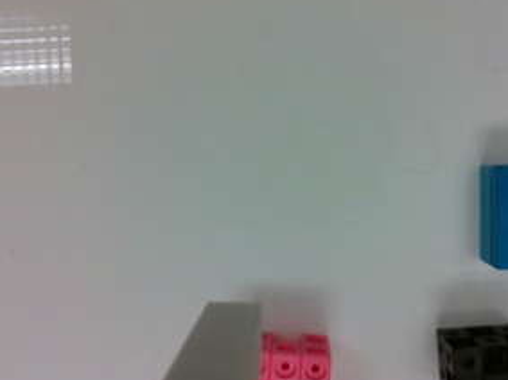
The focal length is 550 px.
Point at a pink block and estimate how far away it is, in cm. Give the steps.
Location: (316, 352)
Edges: (303, 361), (331, 362)
Apparent size = sqrt((331 - 303)^2 + (362 - 361)^2) = 28 px
Physical size: about 1.9 cm
Distance from the camera = focal length * physical size / apparent size = 550 * 1.9 / 28 = 37.3 cm
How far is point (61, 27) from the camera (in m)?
0.396
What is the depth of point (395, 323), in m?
0.399
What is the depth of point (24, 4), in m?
0.395
